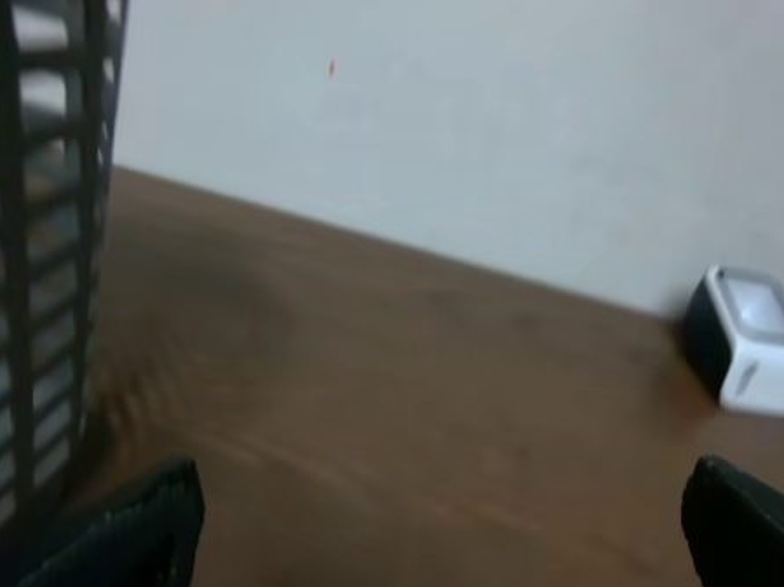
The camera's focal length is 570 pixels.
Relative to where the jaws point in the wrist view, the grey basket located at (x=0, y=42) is 7 cm up.
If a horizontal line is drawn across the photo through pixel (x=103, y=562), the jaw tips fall above it.
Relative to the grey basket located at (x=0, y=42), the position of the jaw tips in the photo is lower.
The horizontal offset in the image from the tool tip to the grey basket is 11 cm to the left.
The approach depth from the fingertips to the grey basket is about 9 cm.
